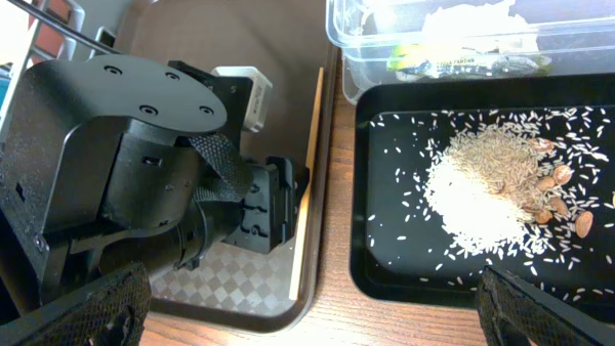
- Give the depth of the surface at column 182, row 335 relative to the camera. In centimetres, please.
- 33.0 centimetres
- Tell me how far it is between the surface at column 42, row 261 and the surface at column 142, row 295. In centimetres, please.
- 5.3 centimetres
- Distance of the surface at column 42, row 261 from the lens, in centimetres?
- 11.7 centimetres
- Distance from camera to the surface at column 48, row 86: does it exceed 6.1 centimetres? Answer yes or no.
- yes
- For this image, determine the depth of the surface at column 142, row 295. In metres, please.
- 0.093 metres
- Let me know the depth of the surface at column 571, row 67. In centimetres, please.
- 25.9 centimetres
